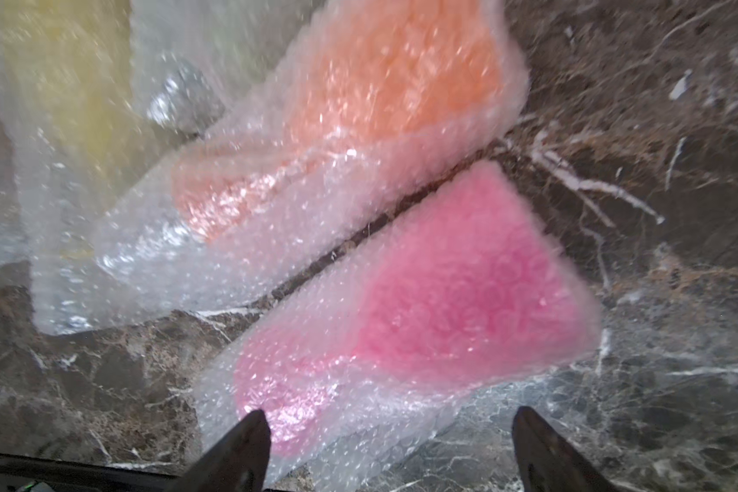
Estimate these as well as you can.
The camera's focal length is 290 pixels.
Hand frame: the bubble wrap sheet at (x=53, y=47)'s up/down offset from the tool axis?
Up: 114 millimeters
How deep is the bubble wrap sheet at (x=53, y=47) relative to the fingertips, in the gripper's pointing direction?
138 millimeters
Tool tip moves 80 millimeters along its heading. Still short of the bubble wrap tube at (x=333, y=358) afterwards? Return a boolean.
False
